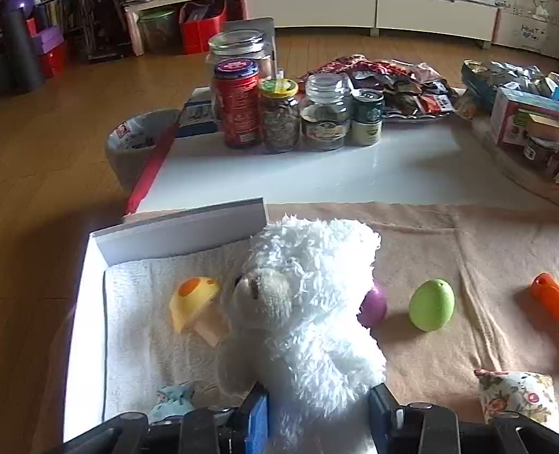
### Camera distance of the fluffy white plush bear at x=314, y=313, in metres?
Around 0.129 metres.

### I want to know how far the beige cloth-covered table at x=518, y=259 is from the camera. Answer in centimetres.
Around 49.1 centimetres.

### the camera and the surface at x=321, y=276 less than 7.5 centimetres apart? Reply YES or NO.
NO.

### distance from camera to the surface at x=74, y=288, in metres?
Around 0.927 metres.

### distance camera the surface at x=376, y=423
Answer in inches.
Around 4.3 inches.

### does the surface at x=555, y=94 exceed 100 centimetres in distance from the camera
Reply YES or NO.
NO.

